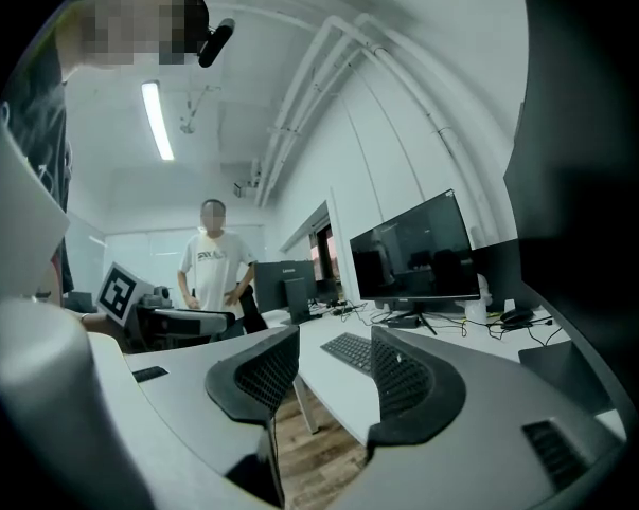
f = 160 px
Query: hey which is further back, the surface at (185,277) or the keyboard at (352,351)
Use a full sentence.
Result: Seen from the camera, of the surface at (185,277) and the keyboard at (352,351) the further one is the surface at (185,277).
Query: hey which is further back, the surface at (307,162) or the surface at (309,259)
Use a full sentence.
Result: Seen from the camera, of the surface at (307,162) and the surface at (309,259) the further one is the surface at (309,259).
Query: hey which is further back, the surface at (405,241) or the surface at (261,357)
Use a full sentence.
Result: Seen from the camera, of the surface at (405,241) and the surface at (261,357) the further one is the surface at (405,241).
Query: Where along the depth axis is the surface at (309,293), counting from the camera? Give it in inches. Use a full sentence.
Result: Seen from the camera, the surface at (309,293) lies at a depth of 51.3 in.
